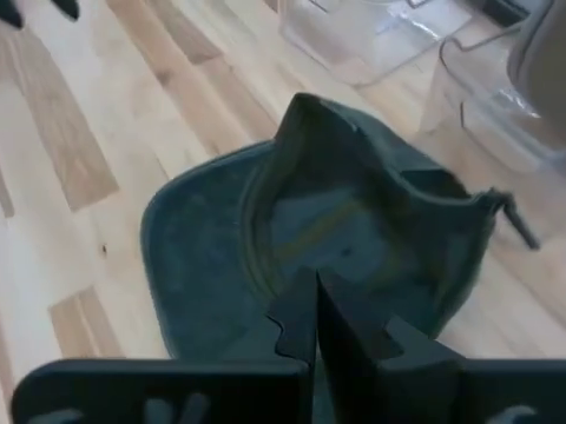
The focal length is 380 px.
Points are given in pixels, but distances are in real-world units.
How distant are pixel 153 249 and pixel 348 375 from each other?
0.839 ft

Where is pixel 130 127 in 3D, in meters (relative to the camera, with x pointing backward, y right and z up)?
(-0.391, -0.157, 0.087)

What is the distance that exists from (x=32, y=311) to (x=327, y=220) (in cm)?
24.5

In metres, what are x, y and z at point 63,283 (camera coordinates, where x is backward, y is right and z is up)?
(-0.309, -0.180, -0.058)

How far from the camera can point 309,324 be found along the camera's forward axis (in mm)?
71

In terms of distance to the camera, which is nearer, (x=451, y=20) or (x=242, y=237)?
(x=242, y=237)

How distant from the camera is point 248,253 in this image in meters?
0.312

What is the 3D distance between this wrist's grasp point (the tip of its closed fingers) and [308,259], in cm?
20.3

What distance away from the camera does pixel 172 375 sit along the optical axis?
0.035 meters

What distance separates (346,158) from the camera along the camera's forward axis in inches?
12.45

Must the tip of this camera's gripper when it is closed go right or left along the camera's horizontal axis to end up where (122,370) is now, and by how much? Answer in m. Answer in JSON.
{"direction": "left", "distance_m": 0.024}

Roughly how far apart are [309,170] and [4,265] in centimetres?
27.1

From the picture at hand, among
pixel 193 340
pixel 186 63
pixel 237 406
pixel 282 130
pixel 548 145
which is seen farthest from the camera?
pixel 186 63

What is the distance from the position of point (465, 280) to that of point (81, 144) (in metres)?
0.364

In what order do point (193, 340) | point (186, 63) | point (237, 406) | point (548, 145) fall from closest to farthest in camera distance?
point (237, 406), point (193, 340), point (548, 145), point (186, 63)

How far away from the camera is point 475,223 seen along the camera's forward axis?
0.241m

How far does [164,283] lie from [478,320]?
0.248 metres

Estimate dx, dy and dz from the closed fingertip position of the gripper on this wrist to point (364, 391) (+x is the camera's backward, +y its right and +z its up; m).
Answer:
(0.045, 0.004, -0.011)

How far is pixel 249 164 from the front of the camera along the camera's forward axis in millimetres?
306

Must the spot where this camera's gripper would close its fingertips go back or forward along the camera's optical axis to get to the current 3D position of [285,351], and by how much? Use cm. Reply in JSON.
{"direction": "back", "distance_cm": 4.9}

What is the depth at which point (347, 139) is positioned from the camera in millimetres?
302

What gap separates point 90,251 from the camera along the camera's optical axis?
323mm

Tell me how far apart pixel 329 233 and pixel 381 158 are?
0.073m

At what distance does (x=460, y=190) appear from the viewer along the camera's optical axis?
27.6 cm

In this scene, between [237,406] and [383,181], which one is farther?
[383,181]

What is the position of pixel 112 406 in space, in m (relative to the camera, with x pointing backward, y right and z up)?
(-0.036, -0.016, -0.019)
